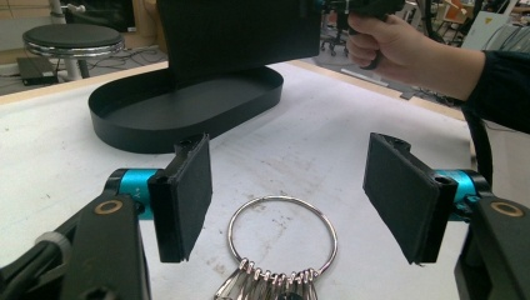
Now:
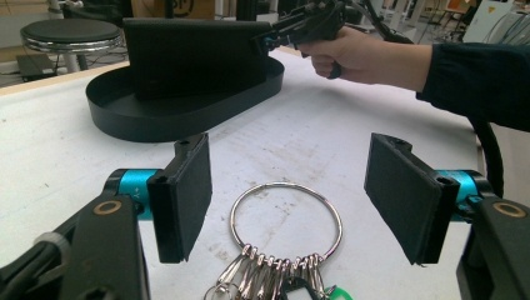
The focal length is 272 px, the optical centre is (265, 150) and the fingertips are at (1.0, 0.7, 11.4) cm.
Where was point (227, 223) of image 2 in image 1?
[225, 236]
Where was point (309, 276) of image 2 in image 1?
[304, 292]
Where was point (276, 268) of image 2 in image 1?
[272, 282]
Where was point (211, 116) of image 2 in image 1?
[212, 127]
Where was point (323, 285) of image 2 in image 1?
out of view
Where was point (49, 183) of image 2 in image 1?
[50, 194]
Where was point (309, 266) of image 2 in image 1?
[304, 281]
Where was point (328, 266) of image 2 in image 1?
[322, 282]
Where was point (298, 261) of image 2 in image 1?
[293, 276]
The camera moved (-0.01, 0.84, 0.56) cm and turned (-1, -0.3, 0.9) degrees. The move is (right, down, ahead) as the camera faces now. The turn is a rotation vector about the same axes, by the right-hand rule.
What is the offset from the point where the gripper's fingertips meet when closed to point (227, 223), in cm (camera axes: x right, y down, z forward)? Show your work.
Same point in image 1: (225, 236)
Lens distortion: small
Without the rotation = (225, 236) rotated by (1, 0.3, -0.9) degrees = (228, 231)
Parallax in y = 231 − 223 = 8 px, too small to triangulate
Depth ≈ 20.9 cm
Right of the camera = (x − centre x) × depth / focal length = (227 − 265) × 20.9 / 272 = -2.9 cm
Down from the camera = (y − centre y) × depth / focal length = (223 − 150) × 20.9 / 272 = 5.6 cm
Offset = (right, down, depth) − fingertips = (-2.9, 5.6, 20.9) − (1.0, 0.7, 11.4) = (-3.9, 4.9, 9.5) cm
If I closed now, would that point be between the fingertips? no
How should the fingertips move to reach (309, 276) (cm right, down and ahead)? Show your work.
Same point in image 1: (304, 292)
Lens distortion: small
Without the rotation = (304, 292) rotated by (1, 0.3, -0.9) degrees = (307, 285)
Parallax in y = 285 − 276 = 9 px, too small to triangulate
Depth ≈ 17.2 cm
Right of the camera = (x − centre x) × depth / focal length = (309 − 265) × 17.2 / 272 = 2.8 cm
Down from the camera = (y − centre y) × depth / focal length = (276 − 150) × 17.2 / 272 = 8.0 cm
Offset = (right, down, depth) − fingertips = (2.8, 8.0, 17.2) − (1.0, 0.7, 11.4) = (1.8, 7.3, 5.8) cm
If I closed now, would that point be between the fingertips? no
